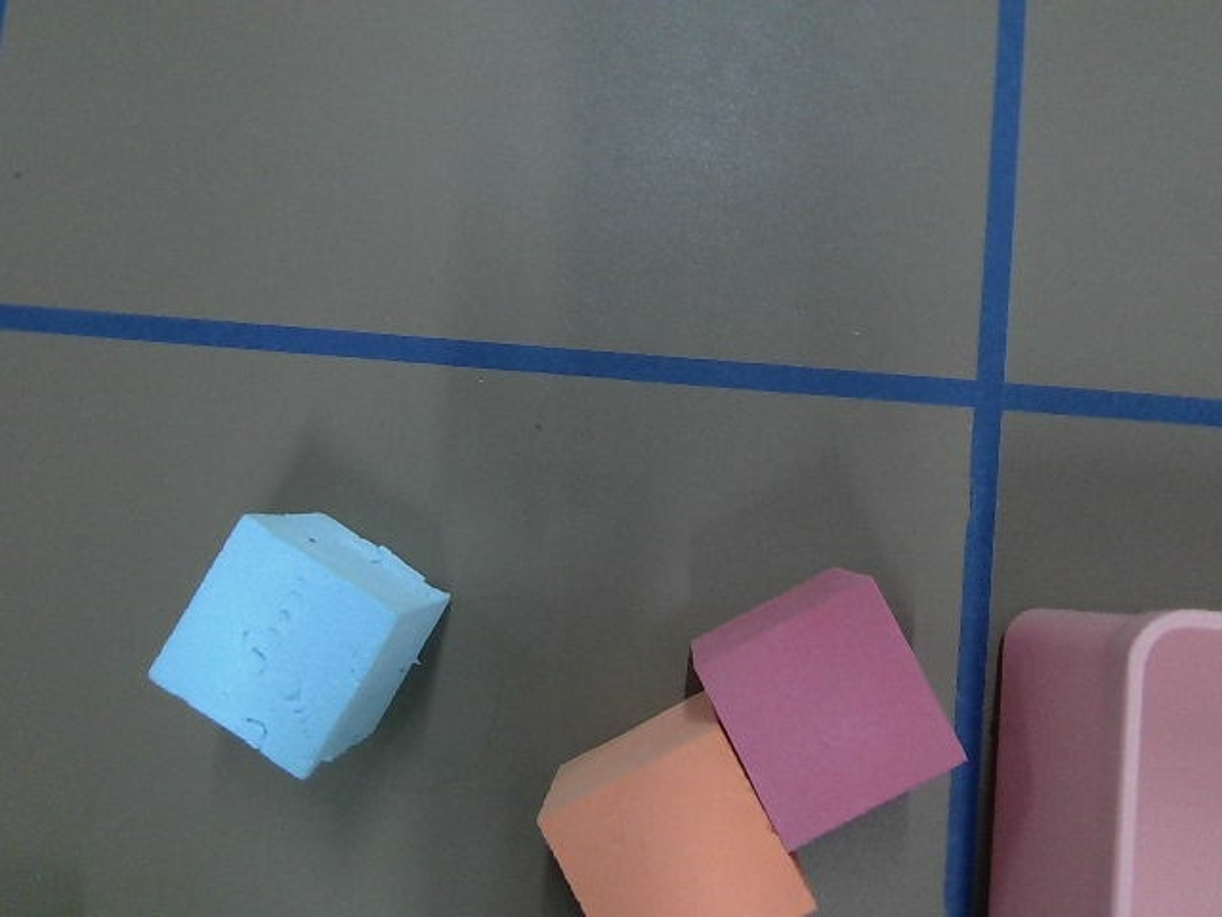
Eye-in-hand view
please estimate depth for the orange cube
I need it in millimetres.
267
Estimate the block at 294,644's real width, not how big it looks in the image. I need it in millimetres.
77
